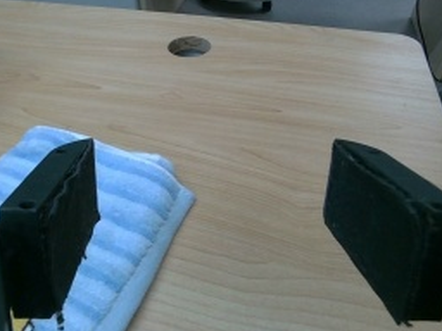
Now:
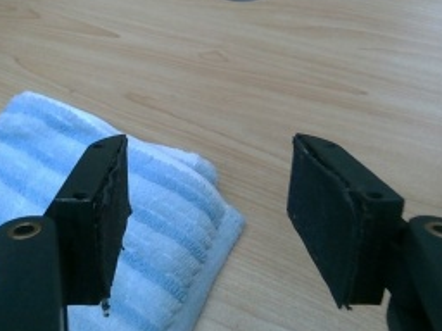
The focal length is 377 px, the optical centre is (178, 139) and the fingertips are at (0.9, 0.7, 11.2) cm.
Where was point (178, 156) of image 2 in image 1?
[145, 156]
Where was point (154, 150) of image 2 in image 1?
[128, 154]
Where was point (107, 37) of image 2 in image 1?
[91, 89]
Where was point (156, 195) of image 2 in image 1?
[131, 180]
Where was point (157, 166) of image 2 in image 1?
[132, 163]
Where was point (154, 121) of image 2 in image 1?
[129, 141]
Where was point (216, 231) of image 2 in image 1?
[173, 202]
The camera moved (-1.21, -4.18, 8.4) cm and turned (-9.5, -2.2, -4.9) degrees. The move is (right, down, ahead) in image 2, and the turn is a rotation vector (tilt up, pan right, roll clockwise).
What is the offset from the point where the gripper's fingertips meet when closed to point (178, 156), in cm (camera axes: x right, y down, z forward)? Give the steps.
Match in image 1: (145, 156)
Lens distortion: small
Without the rotation = (145, 156) rotated by (9.5, 2.2, 4.9) degrees = (161, 91)
Shift in y = 91 − 156 = -65 px
Pixels from centre = 91 − 139 = -48 px
Depth = (focal length × move down − pixels from centre × move ahead) / shift = (377 × (-4.18) − (-48) × 8.4) / (-65) = (-1575.86 − (-403.2)) / (-65) = -1172.66 / (-65) = 18.0 cm
Right of the camera = (x − centre x) × depth / focal length = (178 − 178) × 18.0 / 377 = 0.0 cm
Down from the camera = (y − centre y) × depth / focal length = (156 − 139) × 18.0 / 377 = 0.8 cm
From the fingertips = (right, down, depth) − fingertips = (0.0, 0.8, 18.0) − (0.9, 0.7, 11.2) = (-0.9, 0.1, 6.8) cm
Is that point where the fingertips would close? no
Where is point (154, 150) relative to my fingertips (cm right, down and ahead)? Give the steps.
Match in image 1: (128, 154)
Lens distortion: small
Without the rotation = (128, 154) rotated by (9.5, 2.2, 4.9) degrees = (144, 88)
Shift in y = 88 − 150 = -62 px
Pixels from centre = 88 − 139 = -51 px
Depth = (focal length × move down − pixels from centre × move ahead) / shift = (377 × (-4.18) − (-51) × 8.4) / (-62) = (-1575.86 − (-428.4)) / (-62) = -1147.46 / (-62) = 18.5 cm
Right of the camera = (x − centre x) × depth / focal length = (154 − 178) × 18.5 / 377 = -1.2 cm
Down from the camera = (y − centre y) × depth / focal length = (150 − 139) × 18.5 / 377 = 0.5 cm
From the fingertips = (right, down, depth) − fingertips = (-1.2, 0.5, 18.5) − (0.9, 0.7, 11.2) = (-2.1, -0.2, 7.3) cm
Is that point where the fingertips would close? no
